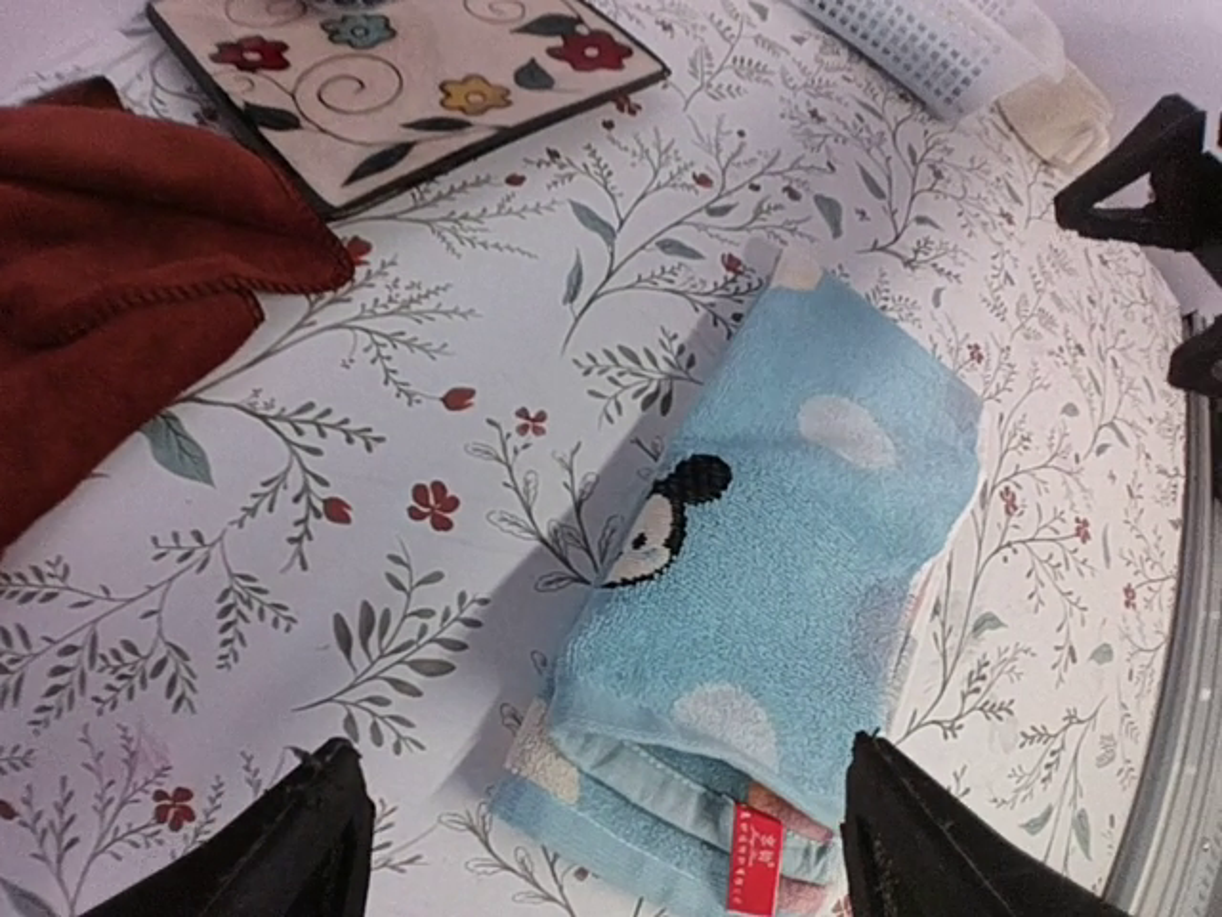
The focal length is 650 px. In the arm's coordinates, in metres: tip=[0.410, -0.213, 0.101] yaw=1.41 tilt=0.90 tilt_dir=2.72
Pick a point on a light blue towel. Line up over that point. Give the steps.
Light blue towel: at (718, 677)
Going straight down, the gripper lands at: (513, 750)
Error right in the image: about 0.061 m
Error up in the image: about 0.022 m
Image right, in the arm's axes = (cos(yaw), sin(yaw)) = (cos(1.41), sin(1.41)) = (0.160, 0.987)
Image up, in the arm's axes = (-sin(yaw), cos(yaw)) = (-0.987, 0.160)
Move = error right * image right + error up * image up = 0.061 * (0.160, 0.987) + 0.022 * (-0.987, 0.160) = (-0.012, 0.064) m
New position = tip + move = (0.410, -0.213) + (-0.012, 0.064) = (0.398, -0.149) m
Distance to move = sqrt((-0.012)^2 + 0.064^2) = 0.065 m
Already lined up (within 0.02 m)? 0.065 >= 0.02, so no
